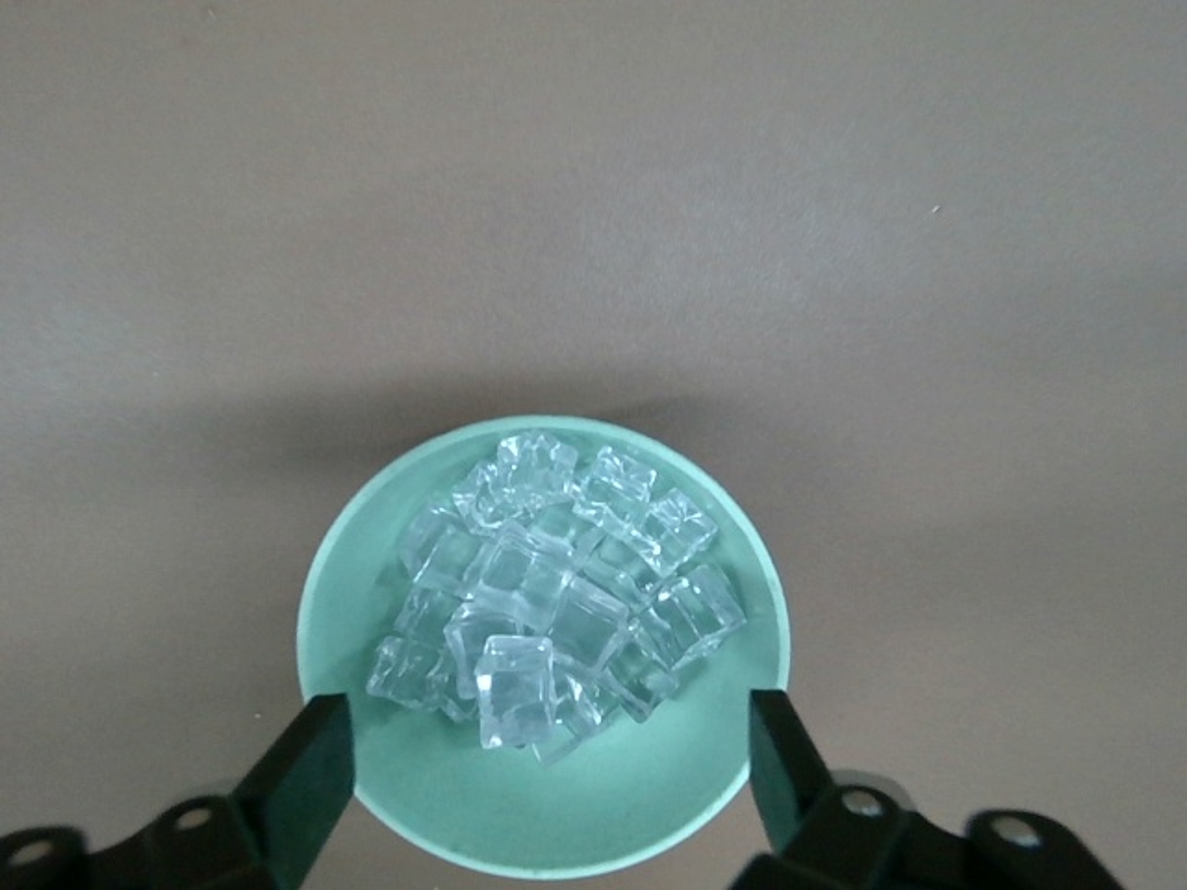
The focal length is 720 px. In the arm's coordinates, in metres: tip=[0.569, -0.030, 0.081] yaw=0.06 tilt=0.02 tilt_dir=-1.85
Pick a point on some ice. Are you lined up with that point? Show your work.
Ice: pixel (516, 712)
Where the gripper would land: (561, 621)
Gap right in the image: about -0.014 m
Gap up in the image: about -0.029 m
Image right, in the arm's axes = (cos(yaw), sin(yaw)) = (cos(0.06), sin(0.06)) = (0.998, 0.060)
Image up, in the arm's axes = (-sin(yaw), cos(yaw)) = (-0.060, 0.998)
Move = gap right * image right + gap up * image up = -0.014 * (0.998, 0.060) + (-0.029) * (-0.060, 0.998) = (-0.012, -0.030) m
Target = tip + move = (0.569, -0.030) + (-0.012, -0.030) = (0.557, -0.060) m
Length of the move = sqrt((-0.012)^2 + (-0.030)^2) = 0.032 m
Lined up (within 0.02 m)? 0.032 >= 0.02, so no
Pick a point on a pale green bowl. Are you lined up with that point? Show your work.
Pale green bowl: pixel (640, 787)
Where the gripper would land: (561, 621)
Gap right in the image: about 0.023 m
Gap up in the image: about -0.049 m
Image right, in the arm's axes = (cos(yaw), sin(yaw)) = (cos(0.06), sin(0.06)) = (0.998, 0.060)
Image up, in the arm's axes = (-sin(yaw), cos(yaw)) = (-0.060, 0.998)
Move = gap right * image right + gap up * image up = 0.023 * (0.998, 0.060) + (-0.049) * (-0.060, 0.998) = (0.026, -0.048) m
Target = tip + move = (0.569, -0.030) + (0.026, -0.048) = (0.595, -0.078) m
Length of the move = sqrt(0.026^2 + (-0.048)^2) = 0.055 m
Lined up (within 0.02 m)? 0.055 >= 0.02, so no
